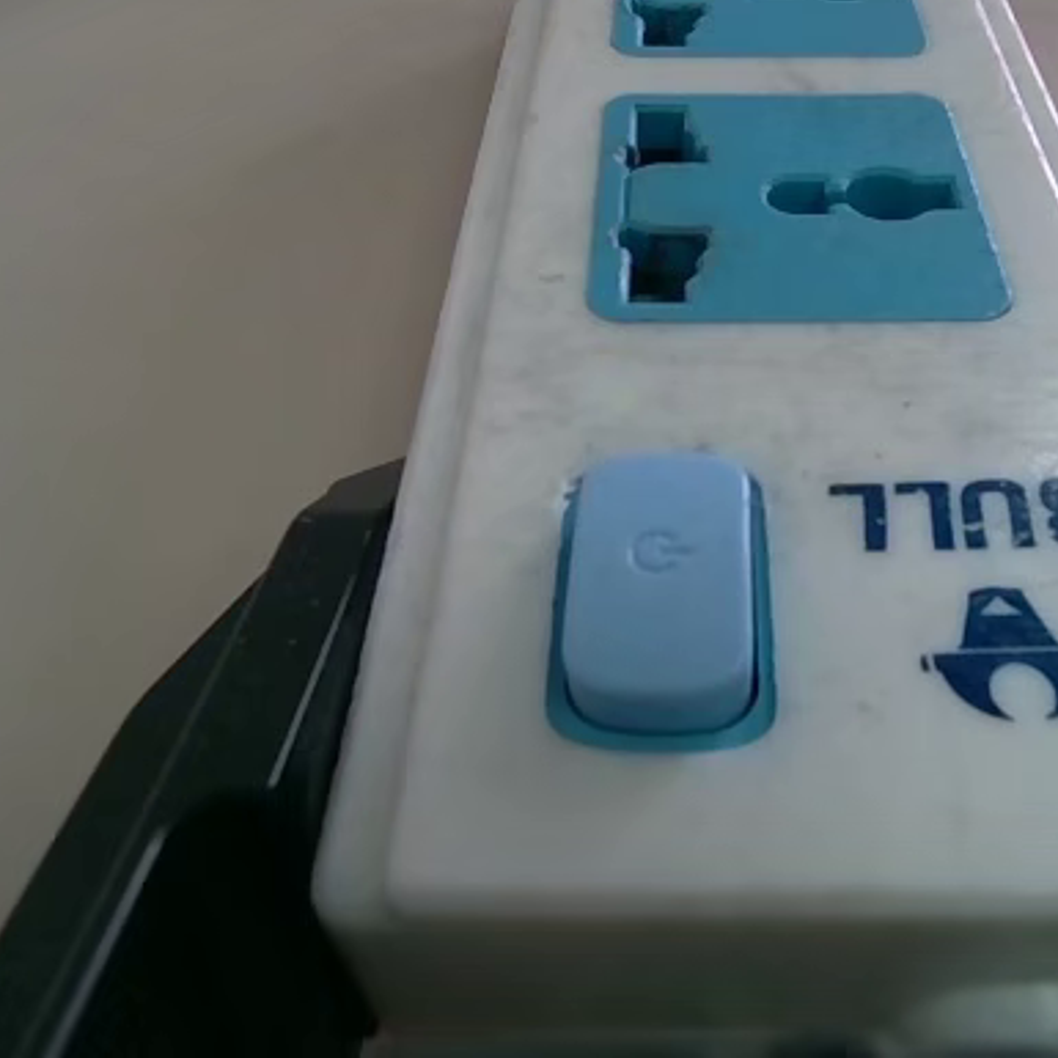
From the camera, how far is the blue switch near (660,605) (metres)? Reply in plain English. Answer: The estimated depth of the blue switch near (660,605) from the camera is 0.062 metres.
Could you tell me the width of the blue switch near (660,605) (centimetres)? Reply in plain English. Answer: To grasp the blue switch near (660,605), the gripper must open about 1.2 centimetres.
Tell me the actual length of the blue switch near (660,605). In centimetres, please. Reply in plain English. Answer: Along its longest axis, the blue switch near (660,605) measures 1.8 centimetres.
